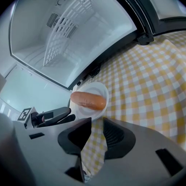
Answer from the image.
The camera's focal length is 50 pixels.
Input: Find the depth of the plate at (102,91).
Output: 14.8cm
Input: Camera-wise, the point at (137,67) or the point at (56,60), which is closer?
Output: The point at (137,67)
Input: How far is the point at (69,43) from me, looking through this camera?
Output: 25.7cm
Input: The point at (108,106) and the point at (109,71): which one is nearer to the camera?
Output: The point at (108,106)
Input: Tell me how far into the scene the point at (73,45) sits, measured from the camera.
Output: 26.6cm
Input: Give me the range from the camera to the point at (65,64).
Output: 31.8cm
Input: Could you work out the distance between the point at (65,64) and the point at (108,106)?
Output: 36.5cm
